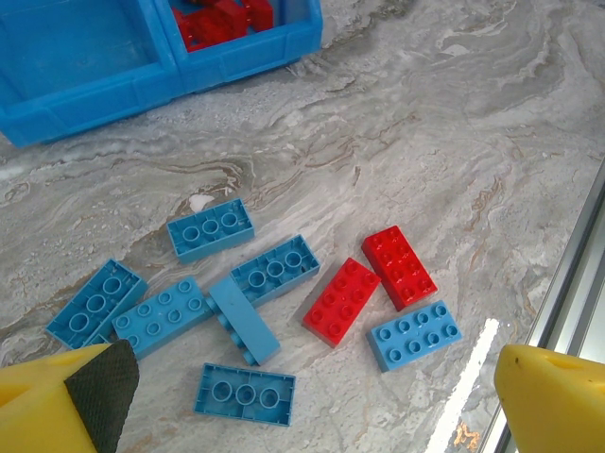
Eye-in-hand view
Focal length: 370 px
Which is horizontally closer to the image's left edge, the half-cropped blue lego at 82,325 or the small blue brick at 425,330?
=> the half-cropped blue lego
Relative to the small blue brick at 425,330, does the gripper go toward or away from it when sliding slightly left in the camera's view?
=> away from
If the image were mirrored left to right before planning, on which side, left or right, would the half-cropped blue lego at 82,325 appear?
=> right
